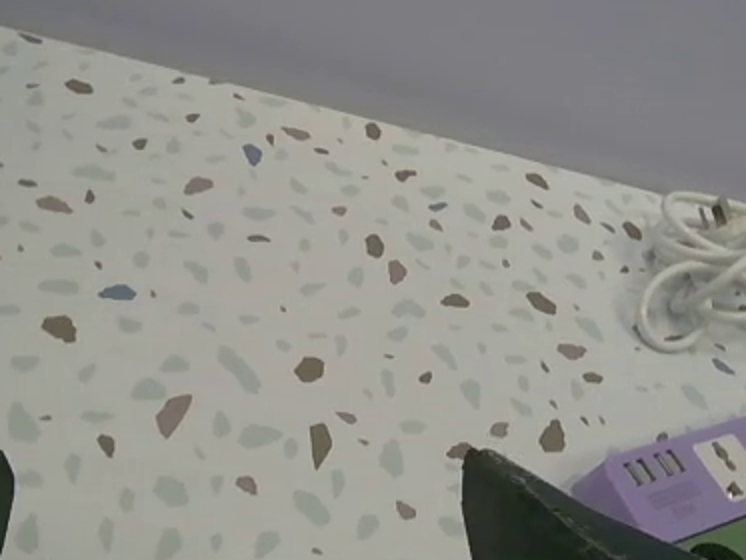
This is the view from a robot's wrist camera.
**With columns numbered from the left edge, is the column shift that would bring the purple power strip to the centre positive or negative?**
Negative.

**On a centred gripper, which side is a bumper pad against the purple power strip least needed, left or right?**
Left.

